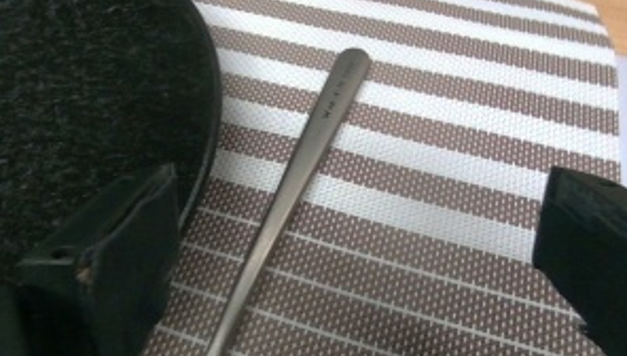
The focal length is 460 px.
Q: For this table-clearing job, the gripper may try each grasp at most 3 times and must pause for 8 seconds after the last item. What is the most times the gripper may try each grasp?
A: The gripper may try each grasp at most 3 times.
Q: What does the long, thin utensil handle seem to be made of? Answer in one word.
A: Metal
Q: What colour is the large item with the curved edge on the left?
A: The large item with the curved edge is black.
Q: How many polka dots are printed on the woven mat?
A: The woven mat has stripes, not polka dots.
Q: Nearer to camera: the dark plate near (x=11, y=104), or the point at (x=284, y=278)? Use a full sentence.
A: Of the point at (x=284, y=278) and the dark plate near (x=11, y=104), the one nearer the lens is the point at (x=284, y=278).
